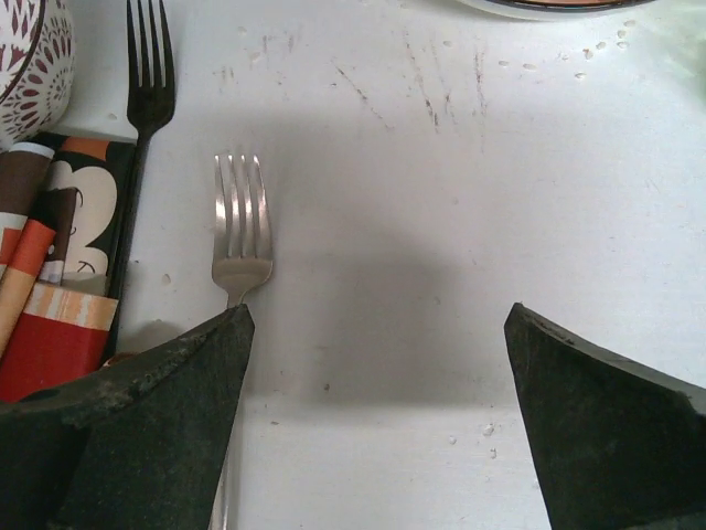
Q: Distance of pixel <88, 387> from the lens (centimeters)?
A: 7.4cm.
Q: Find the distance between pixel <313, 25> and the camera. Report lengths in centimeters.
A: 21.7cm.
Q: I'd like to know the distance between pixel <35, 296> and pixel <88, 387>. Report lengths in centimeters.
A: 12.6cm.
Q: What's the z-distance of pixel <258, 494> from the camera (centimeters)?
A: 16.7cm.
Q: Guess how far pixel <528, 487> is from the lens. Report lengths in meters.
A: 0.162m.
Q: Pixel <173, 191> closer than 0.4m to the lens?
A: Yes.
